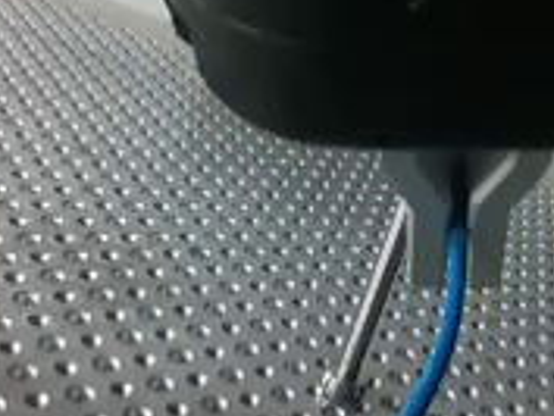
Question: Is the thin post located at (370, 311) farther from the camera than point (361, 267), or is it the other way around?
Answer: Point (361, 267), by depth.

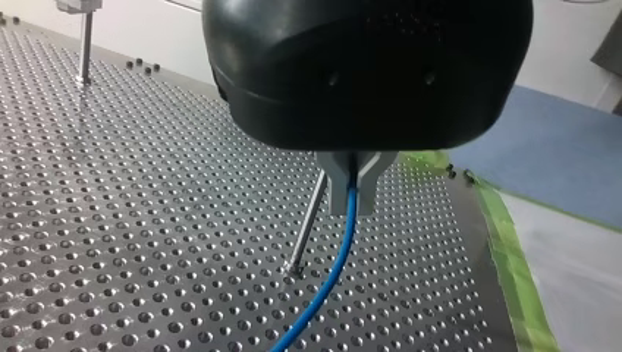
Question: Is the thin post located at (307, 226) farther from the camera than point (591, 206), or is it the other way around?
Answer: Point (591, 206), by depth.

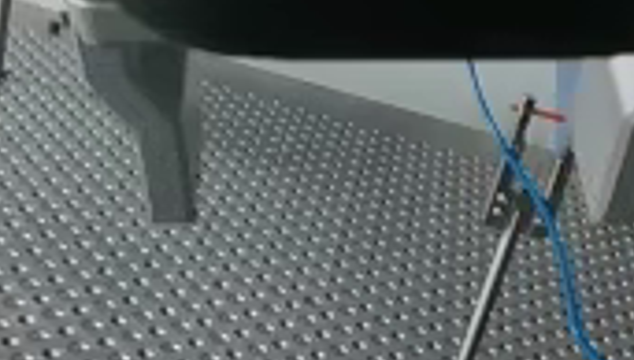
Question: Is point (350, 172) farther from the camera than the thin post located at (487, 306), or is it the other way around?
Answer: Point (350, 172), by depth.

